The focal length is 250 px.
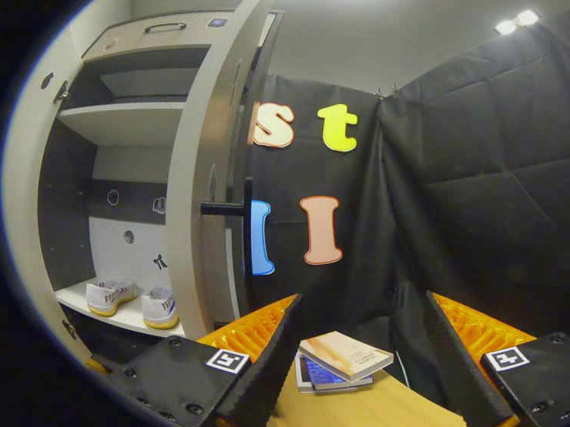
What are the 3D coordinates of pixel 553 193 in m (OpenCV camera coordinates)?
(0.622, -0.040, 0.305)

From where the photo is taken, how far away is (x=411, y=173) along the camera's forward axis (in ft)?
2.827

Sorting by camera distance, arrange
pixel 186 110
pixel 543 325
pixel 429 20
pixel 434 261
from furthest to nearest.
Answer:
pixel 429 20 > pixel 434 261 > pixel 543 325 > pixel 186 110

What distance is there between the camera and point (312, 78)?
3.517 feet

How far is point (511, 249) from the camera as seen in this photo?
43.2cm

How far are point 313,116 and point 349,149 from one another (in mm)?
245

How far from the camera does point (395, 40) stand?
3.426 feet

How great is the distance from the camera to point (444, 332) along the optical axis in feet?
0.288

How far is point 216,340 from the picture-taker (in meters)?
0.101

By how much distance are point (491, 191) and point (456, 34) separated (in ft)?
4.855

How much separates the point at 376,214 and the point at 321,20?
136.0 centimetres

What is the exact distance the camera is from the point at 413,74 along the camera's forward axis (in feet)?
3.411

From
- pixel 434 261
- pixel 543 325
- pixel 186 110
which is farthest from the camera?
pixel 434 261

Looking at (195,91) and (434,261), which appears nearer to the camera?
(195,91)

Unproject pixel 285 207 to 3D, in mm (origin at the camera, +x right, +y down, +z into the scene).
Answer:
(2, -29, 980)

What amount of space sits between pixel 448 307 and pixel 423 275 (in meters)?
0.834

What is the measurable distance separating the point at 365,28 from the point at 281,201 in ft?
4.331

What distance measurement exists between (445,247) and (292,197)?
2.061 ft

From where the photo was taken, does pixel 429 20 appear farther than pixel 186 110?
Yes

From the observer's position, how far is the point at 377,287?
0.982 metres

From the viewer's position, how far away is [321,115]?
1.052 metres

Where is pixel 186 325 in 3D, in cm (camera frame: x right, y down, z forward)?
(-6.9, 7.9, 13.2)
